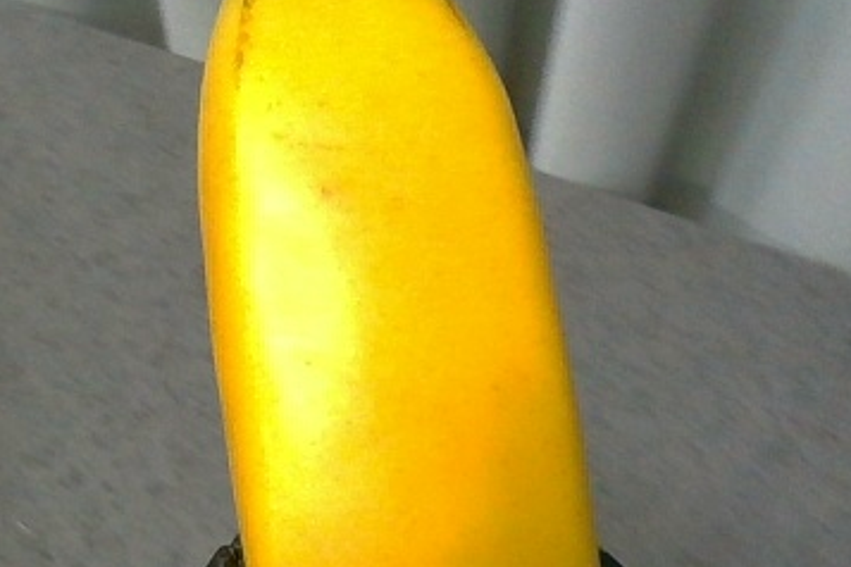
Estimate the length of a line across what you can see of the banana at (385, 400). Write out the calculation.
Actual size ≈ 2.9 cm
Edges: (226, 413), (570, 386)
Apparent size = √((570 − 226)² + (413 − 386)²) = 345 px
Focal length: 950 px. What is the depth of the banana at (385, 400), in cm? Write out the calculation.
Distance = focal length × actual size / apparent size = 950 × 2.9 / 345 = 8.0 cm
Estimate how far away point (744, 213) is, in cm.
41.0
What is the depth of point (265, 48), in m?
0.084
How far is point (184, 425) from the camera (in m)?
0.351
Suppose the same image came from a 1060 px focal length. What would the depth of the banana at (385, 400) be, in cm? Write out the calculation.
Distance = focal length × actual size / apparent size = 1060 × 2.9 / 345 = 8.9 cm
